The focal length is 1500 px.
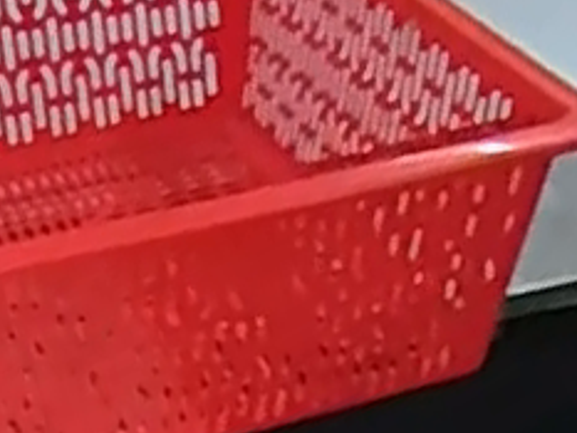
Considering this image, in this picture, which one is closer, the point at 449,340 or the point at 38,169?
the point at 449,340

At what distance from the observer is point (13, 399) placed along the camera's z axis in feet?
2.064

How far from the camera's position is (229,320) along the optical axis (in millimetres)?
637

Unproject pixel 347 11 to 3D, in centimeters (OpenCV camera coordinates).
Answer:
(3.3, -11.3, 82.9)

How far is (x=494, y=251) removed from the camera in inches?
26.75

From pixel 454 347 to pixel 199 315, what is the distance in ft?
0.463

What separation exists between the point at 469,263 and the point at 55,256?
8.13 inches

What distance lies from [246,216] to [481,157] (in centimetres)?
10.9

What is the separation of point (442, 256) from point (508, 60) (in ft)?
0.344

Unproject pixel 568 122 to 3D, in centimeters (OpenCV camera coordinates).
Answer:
(11.8, -4.0, 65.1)

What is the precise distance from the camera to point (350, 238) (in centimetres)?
62.9

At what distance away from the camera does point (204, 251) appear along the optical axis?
59.4cm

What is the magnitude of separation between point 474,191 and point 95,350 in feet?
0.570

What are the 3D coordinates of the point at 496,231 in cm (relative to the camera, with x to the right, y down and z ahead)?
(9.1, 0.6, 67.4)

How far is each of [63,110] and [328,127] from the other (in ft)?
0.582

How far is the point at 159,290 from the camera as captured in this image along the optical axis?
23.59 inches

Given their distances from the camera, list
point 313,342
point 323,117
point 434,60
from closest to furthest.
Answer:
point 313,342
point 434,60
point 323,117

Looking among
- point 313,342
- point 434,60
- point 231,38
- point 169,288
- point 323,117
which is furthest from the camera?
point 231,38

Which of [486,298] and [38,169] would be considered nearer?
[486,298]

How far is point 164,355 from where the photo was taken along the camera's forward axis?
2.083ft

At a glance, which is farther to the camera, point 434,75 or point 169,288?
point 434,75

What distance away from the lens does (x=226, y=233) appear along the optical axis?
1.932 ft

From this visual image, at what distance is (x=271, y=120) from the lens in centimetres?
92.5
